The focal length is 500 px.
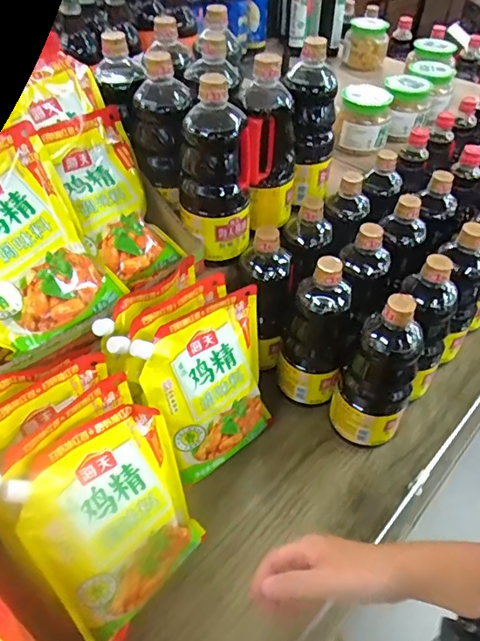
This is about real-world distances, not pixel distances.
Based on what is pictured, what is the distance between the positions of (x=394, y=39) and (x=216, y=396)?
4.186 feet

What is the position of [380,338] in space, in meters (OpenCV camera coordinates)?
(0.187, 0.024, 0.666)

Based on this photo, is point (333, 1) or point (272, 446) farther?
point (333, 1)

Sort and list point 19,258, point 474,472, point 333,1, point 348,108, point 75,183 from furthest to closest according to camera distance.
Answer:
point 474,472 > point 333,1 > point 348,108 > point 75,183 > point 19,258

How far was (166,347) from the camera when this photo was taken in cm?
59.4

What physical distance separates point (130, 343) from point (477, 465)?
1715 millimetres

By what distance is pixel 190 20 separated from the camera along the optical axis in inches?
40.18

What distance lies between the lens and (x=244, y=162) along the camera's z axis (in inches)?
28.03

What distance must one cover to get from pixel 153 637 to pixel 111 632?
0.048 m

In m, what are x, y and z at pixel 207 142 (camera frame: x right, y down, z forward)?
(-0.042, -0.228, 0.640)

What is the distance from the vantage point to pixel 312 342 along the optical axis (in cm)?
71.5

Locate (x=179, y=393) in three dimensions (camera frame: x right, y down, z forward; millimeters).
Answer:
(-75, 90, 617)

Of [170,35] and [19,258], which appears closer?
[19,258]

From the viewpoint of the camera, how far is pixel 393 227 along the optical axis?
79.6cm

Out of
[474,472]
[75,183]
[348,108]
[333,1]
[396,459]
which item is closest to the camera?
[75,183]

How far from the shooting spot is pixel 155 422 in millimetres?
561

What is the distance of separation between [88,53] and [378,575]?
94.3 centimetres

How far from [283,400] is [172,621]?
0.344 meters

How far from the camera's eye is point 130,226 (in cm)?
67.2

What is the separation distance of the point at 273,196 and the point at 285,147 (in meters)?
0.074

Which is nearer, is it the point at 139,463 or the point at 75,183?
the point at 139,463

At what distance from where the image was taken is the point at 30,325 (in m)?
0.579

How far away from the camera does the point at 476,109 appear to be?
3.558 feet
